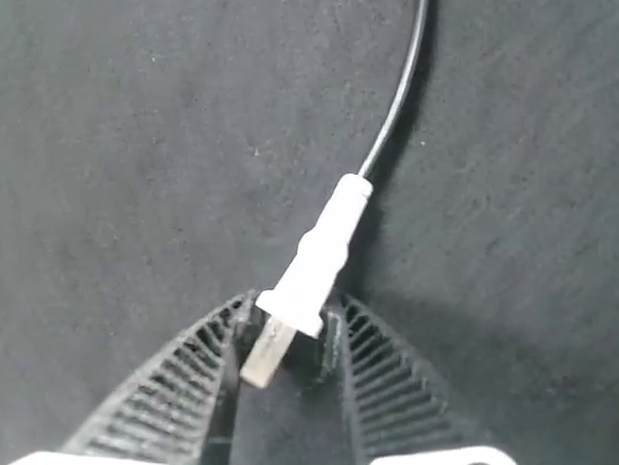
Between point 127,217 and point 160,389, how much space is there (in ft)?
0.23

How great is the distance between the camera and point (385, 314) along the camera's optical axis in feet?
0.41

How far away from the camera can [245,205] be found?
141 mm

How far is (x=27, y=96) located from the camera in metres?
0.17

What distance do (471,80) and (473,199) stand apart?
0.03 m

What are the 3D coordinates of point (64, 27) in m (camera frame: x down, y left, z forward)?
(-0.068, 0.081, 0.170)

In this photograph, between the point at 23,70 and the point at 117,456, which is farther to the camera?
the point at 23,70

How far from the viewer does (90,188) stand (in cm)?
15.7

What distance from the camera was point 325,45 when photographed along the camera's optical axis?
142 mm

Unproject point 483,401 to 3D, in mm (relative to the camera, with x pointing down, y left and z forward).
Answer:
(39, -40, 117)

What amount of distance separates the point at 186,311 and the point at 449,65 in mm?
96

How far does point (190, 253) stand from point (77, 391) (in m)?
0.05

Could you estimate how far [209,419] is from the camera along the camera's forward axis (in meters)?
0.09

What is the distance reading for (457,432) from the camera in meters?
0.09

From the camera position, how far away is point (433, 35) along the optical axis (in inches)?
5.27

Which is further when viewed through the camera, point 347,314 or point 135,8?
point 135,8

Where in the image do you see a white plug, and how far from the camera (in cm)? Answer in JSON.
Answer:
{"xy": [319, 261], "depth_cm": 11.5}

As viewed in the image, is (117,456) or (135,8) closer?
(117,456)
